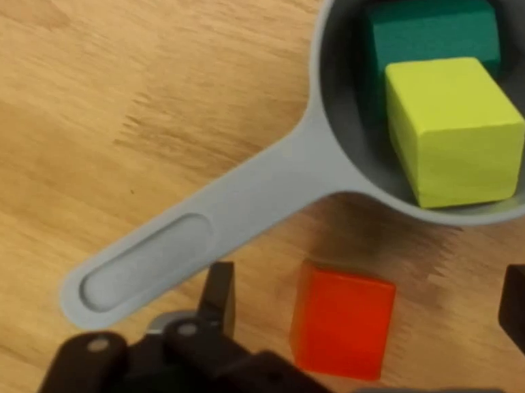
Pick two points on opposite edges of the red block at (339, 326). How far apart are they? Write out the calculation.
Actual size ≈ 3.5 cm
Endpoints: (330, 375), (350, 269)
Size in the image = sqrt((350 - 330)^2 + (375 - 269)^2) = 108 px
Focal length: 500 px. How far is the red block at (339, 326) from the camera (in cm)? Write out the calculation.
Depth = focal length * actual size / size in the image = 500 * 3.5 / 108 = 16.2 cm
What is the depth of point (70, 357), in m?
0.103
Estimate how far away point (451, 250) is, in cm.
19.4
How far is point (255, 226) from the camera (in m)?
0.133
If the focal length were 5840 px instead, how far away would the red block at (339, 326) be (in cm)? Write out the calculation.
Depth = focal length * actual size / size in the image = 5840 * 3.5 / 108 = 189.3 cm
